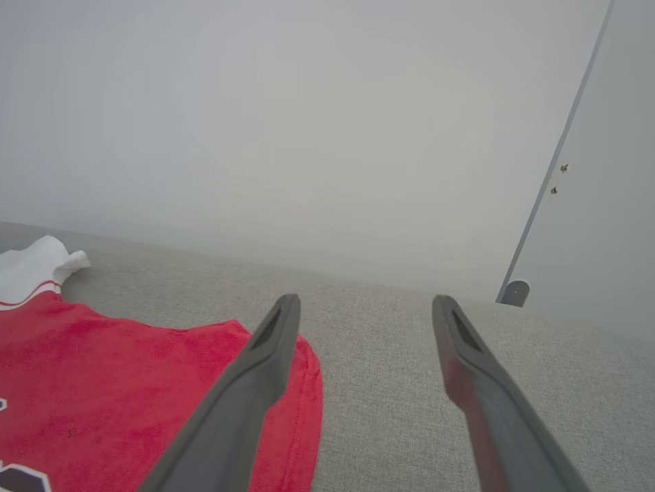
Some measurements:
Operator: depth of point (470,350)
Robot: Approximately 81 mm
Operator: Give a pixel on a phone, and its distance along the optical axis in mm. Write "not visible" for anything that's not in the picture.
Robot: not visible
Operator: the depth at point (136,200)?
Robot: Approximately 633 mm
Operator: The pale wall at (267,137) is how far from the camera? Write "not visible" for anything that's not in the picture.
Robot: Approximately 538 mm
